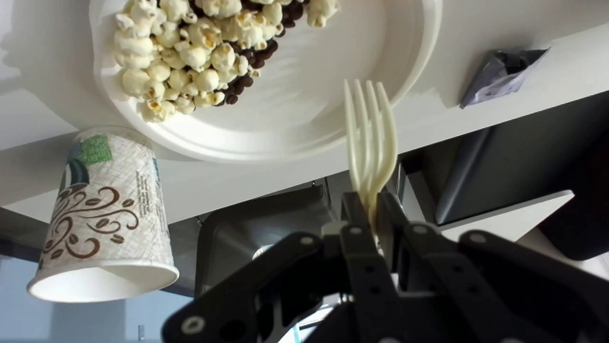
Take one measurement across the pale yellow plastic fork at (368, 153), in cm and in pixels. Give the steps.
True size ≈ 2.4 cm
Edges: (348, 155), (396, 151)
Size in the image = √((396 − 348)² + (155 − 151)²) = 48 px
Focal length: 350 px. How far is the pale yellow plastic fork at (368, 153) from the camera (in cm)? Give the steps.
Depth = focal length × true size ÷ size in the image = 350 × 2.4 ÷ 48 = 17.5 cm
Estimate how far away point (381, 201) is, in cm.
15.8
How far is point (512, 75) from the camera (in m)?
0.298
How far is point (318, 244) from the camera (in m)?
0.118
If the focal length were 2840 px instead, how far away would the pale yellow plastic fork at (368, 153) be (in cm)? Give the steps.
Depth = focal length × true size ÷ size in the image = 2840 × 2.4 ÷ 48 = 142.0 cm
